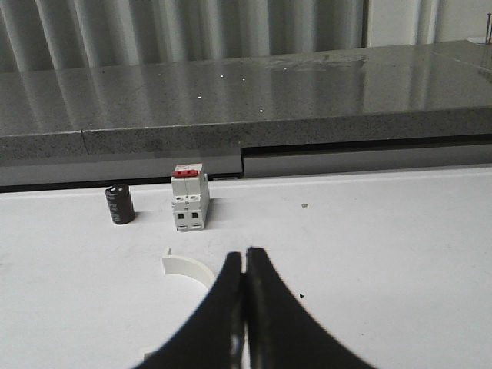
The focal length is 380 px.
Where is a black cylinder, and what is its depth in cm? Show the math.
Position in the image: (118, 197)
Edges: (115, 184), (126, 223)
Size in the image = sqrt((126 - 115)**2 + (223 - 184)**2) = 41 px
Physical size ~ 5.3 cm
Distance from the camera = focal length * physical size / size in the image = 380 * 5.3 / 41 = 49.1 cm
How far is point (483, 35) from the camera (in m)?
1.067
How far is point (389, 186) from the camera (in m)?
0.538
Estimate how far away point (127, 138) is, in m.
0.558
